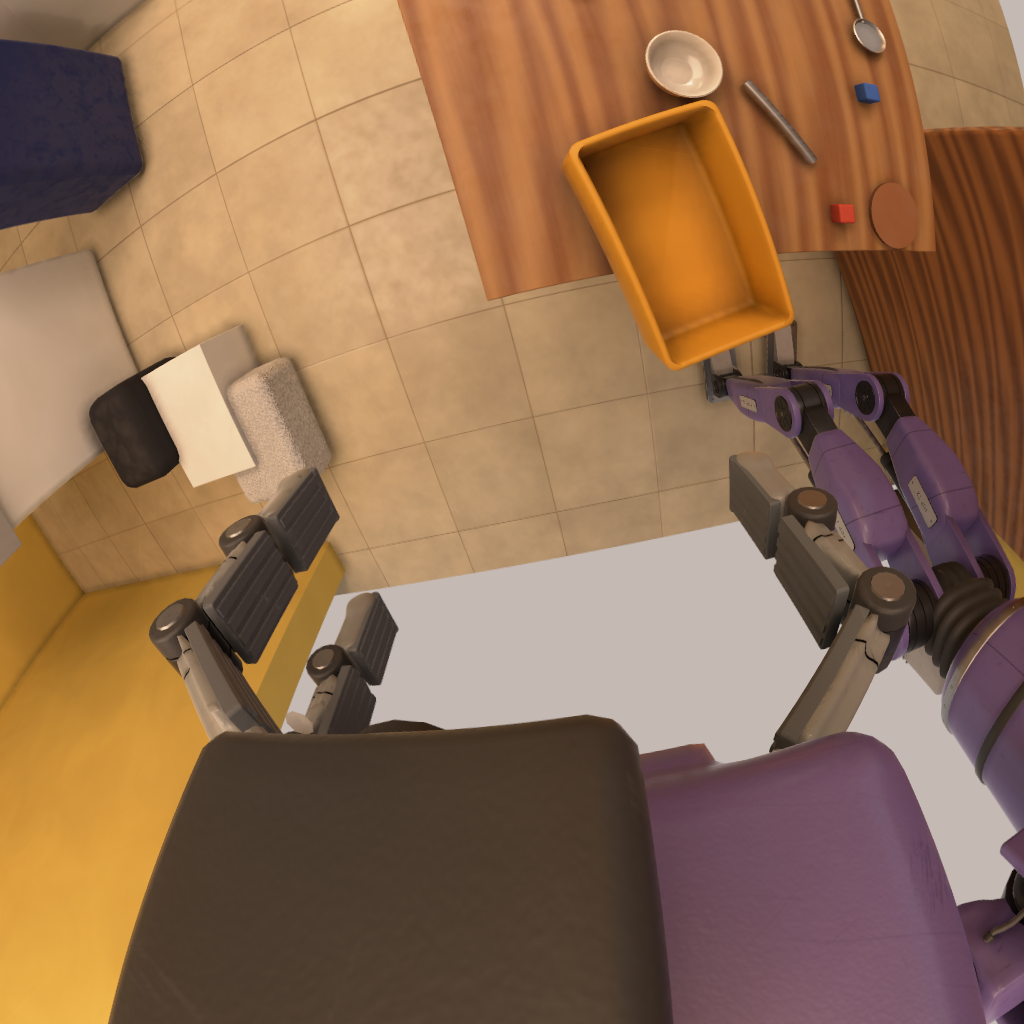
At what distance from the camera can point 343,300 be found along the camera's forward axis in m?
1.106

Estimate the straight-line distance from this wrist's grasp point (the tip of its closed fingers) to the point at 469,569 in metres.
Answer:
1.458

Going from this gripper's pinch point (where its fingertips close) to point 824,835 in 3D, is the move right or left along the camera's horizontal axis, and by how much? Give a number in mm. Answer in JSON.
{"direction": "right", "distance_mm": 18}

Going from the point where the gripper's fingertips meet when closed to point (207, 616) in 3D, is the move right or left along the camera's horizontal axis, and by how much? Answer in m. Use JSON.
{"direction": "left", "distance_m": 0.081}

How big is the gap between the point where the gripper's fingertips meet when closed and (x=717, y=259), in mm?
416

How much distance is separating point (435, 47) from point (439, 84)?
1.78 inches

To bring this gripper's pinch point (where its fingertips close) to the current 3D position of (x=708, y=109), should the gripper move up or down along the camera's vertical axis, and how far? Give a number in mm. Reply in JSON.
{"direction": "up", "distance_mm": 336}

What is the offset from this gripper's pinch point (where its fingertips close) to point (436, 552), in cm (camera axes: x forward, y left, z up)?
(140.1, 25.8, -13.1)

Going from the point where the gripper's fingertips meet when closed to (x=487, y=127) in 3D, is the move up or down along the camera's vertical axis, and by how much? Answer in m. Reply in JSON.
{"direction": "up", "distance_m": 0.372}

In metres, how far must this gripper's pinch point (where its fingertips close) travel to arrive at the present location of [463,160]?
0.411

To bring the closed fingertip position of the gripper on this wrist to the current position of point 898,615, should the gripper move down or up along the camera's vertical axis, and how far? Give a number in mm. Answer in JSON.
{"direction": "down", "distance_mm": 18}

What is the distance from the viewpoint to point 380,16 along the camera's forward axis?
670mm

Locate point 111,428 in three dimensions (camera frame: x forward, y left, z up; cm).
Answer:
(95.7, 108.9, 22.7)

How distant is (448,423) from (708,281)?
0.958 m

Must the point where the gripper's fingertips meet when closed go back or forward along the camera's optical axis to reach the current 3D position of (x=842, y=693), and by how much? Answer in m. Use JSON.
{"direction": "back", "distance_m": 0.088}

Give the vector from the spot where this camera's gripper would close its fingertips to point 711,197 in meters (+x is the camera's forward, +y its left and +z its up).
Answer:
(0.217, -0.190, 0.315)

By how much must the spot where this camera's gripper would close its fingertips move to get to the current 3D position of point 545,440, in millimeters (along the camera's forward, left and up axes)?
(1170, -86, 204)

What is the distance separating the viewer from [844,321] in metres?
1.066

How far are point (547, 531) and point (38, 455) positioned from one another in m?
1.530

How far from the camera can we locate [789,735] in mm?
63
